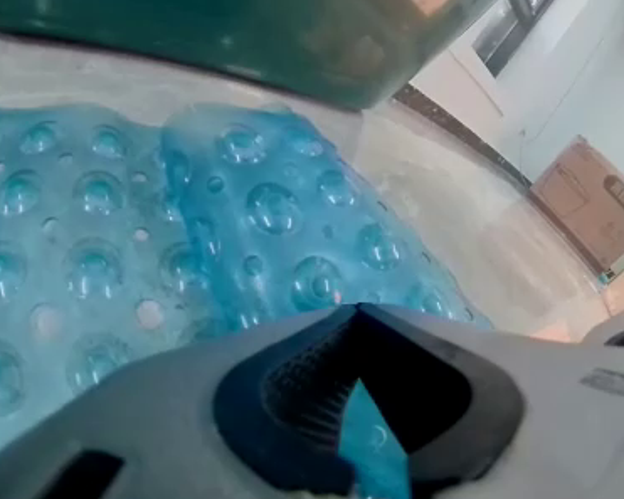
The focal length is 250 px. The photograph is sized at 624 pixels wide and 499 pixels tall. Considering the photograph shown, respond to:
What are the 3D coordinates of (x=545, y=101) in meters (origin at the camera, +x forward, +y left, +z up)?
(1.353, -1.979, 1.141)

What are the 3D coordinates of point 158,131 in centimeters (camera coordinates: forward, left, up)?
(15.7, 11.3, 7.8)

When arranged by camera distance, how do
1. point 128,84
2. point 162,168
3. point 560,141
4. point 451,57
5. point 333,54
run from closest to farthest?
point 162,168 → point 128,84 → point 333,54 → point 451,57 → point 560,141

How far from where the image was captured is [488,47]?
3.841ft

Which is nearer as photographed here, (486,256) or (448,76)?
(486,256)

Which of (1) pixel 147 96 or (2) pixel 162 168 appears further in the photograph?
(1) pixel 147 96

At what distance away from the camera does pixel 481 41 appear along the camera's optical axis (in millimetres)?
1130

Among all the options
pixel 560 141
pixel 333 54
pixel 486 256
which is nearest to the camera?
pixel 333 54

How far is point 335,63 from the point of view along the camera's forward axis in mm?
290

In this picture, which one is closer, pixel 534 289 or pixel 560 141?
pixel 534 289

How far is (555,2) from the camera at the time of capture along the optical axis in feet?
2.371

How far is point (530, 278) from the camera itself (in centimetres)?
38.7

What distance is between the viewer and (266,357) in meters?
0.083

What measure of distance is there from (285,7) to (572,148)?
1.822 meters

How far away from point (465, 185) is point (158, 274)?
658mm

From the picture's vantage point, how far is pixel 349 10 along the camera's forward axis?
0.698ft

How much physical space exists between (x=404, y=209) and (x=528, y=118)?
228.3 centimetres

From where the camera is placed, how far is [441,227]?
315mm

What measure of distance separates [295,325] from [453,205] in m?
0.404

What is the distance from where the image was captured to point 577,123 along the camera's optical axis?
1.377 m

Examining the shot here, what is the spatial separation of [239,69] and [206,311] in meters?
0.275

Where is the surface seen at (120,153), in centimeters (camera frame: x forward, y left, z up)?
(13.2, 12.0, 5.1)

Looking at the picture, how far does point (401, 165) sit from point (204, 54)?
33.0 centimetres
